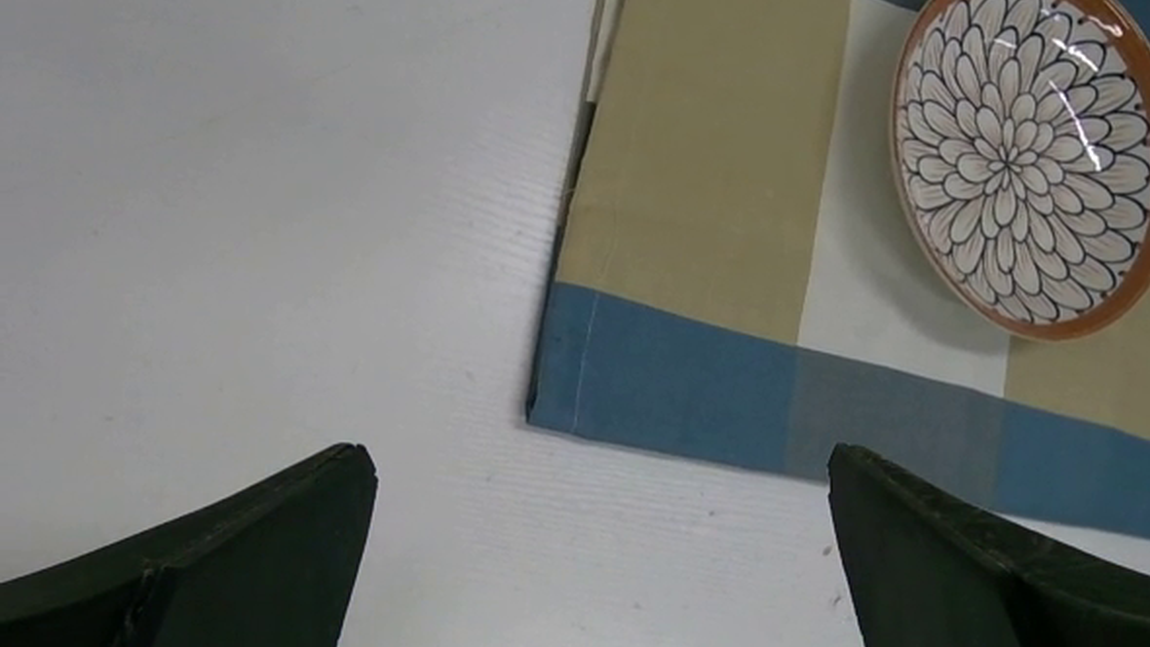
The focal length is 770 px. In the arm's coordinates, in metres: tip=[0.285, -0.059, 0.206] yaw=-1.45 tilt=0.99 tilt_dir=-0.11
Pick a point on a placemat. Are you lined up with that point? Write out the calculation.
Placemat: pixel (751, 312)
Going straight down, the gripper lands at: (467, 440)
Gap right in the picture ≈ 0.138 m
Gap up in the picture ≈ 0.062 m
Picture right, in the arm's axes = (cos(yaw), sin(yaw)) = (cos(-1.45), sin(-1.45)) = (0.121, -0.993)
Picture up, in the arm's axes = (-sin(yaw), cos(yaw)) = (0.993, 0.121)
Move = gap right × picture right + gap up × picture up = 0.138 × (0.121, -0.993) + 0.062 × (0.993, 0.121) = (0.078, -0.130) m
New position = tip + move = (0.285, -0.059) + (0.078, -0.130) = (0.363, -0.189) m
Distance to move = √(0.078² + (-0.130)²) = 0.152 m
Lined up (within 0.02 m)? 0.152 ≥ 0.02, so no
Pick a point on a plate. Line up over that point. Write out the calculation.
Plate: pixel (1037, 170)
Going straight down, the gripper lands at: (467, 440)
Gap right in the picture ≈ 0.322 m
Gap up in the picture ≈ 0.151 m
Picture right, in the arm's axes = (cos(yaw), sin(yaw)) = (cos(-1.45), sin(-1.45)) = (0.121, -0.993)
Picture up, in the arm's axes = (-sin(yaw), cos(yaw)) = (0.993, 0.121)
Move = gap right × picture right + gap up × picture up = 0.322 × (0.121, -0.993) + 0.151 × (0.993, 0.121) = (0.189, -0.301) m
New position = tip + move = (0.285, -0.059) + (0.189, -0.301) = (0.474, -0.360) m
Distance to move = √(0.189² + (-0.301)²) = 0.355 m
Lined up before moving (within 0.02 m)? 0.355 ≥ 0.02, so no
